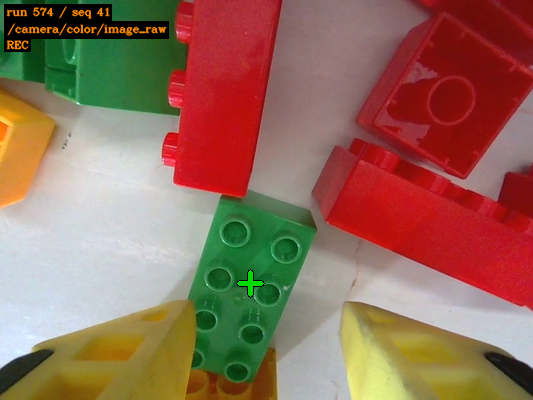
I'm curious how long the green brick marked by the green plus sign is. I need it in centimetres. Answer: It's about 6.4 cm long.
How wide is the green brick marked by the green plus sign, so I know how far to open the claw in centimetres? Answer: I'd estimate 3.1 cm.
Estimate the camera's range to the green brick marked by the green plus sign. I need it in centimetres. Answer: About 10.5 cm from the camera.
